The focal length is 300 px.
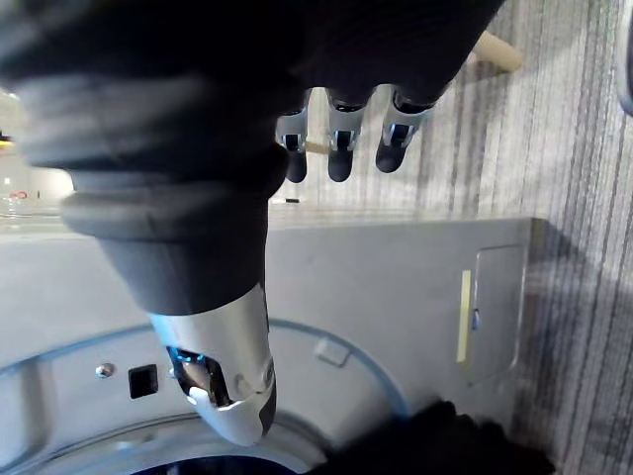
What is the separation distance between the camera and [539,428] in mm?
369

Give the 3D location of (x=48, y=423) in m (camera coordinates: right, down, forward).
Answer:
(-0.128, 0.085, 0.143)

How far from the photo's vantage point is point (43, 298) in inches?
5.27

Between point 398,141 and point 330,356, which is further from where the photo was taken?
point 330,356

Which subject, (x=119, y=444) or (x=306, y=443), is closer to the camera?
(x=119, y=444)

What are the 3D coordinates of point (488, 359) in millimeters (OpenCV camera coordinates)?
(196, 120, 325)

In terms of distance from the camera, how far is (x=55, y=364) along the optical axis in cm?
13.9

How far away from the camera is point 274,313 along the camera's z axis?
0.629 feet

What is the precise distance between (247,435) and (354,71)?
8.4 centimetres

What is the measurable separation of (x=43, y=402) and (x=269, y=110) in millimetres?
178

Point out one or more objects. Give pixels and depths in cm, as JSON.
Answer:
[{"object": "dark cloth", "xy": [434, 446], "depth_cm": 26.3}, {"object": "small hatch", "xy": [500, 306], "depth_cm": 32.8}]

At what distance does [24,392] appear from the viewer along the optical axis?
0.13 metres

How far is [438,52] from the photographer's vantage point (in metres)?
0.07

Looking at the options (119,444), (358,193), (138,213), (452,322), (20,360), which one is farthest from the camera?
(358,193)

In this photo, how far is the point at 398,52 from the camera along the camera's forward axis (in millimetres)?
62

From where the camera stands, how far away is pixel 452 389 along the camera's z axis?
0.30 metres

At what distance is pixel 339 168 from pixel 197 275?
14.2 cm

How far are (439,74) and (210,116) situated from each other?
0.202 ft
